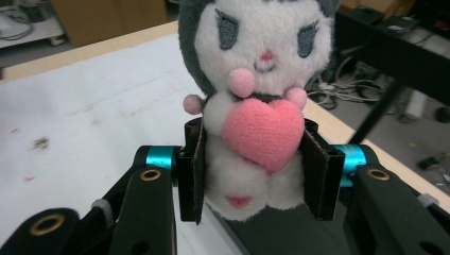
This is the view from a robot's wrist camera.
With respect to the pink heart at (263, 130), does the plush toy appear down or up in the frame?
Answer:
up
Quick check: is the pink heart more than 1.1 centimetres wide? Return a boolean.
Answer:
True
